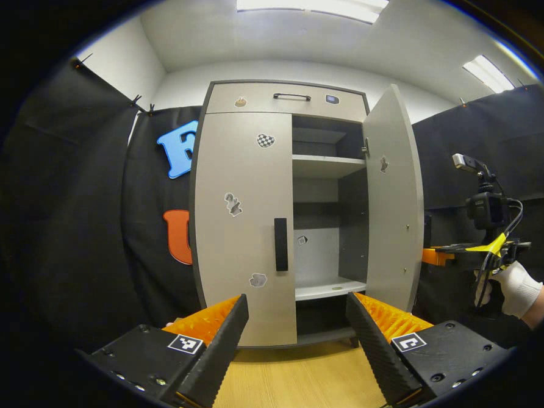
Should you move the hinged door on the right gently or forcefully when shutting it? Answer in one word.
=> Gently
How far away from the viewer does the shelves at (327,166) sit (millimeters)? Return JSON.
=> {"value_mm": 579}
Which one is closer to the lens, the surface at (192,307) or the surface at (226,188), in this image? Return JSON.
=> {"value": "surface at (226,188)"}
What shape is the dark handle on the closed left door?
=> It is a long, narrow upright rectangle.
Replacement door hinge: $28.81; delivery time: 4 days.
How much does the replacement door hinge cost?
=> $28.81
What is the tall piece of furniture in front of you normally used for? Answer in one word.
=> Storage
